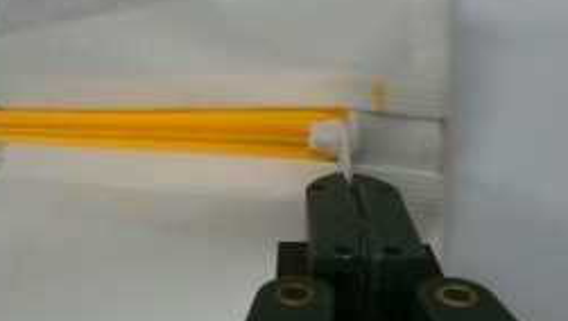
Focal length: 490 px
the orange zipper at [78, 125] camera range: 184 mm
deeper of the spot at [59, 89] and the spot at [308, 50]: the spot at [59, 89]
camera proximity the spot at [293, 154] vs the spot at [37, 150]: the spot at [293, 154]
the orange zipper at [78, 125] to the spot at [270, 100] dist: 76 mm
